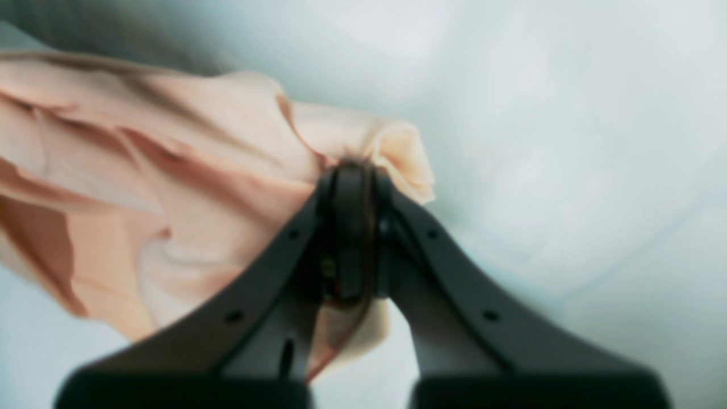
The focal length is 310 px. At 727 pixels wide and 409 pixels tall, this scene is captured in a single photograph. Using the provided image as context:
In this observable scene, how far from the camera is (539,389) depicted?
0.124 ft

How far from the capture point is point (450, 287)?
0.07 metres

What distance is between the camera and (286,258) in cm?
7.6

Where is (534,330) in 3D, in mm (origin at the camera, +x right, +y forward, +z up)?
(31, 56, -23)

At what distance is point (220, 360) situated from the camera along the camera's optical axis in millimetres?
48

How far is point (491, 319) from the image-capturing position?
0.06m

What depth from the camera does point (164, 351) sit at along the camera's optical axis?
5.0 cm

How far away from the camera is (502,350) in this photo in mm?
51

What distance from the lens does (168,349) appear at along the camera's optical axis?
0.167 feet

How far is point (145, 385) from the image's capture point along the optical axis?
3.8cm

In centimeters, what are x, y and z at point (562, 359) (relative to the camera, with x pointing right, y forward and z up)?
(3.2, 4.9, -2.5)
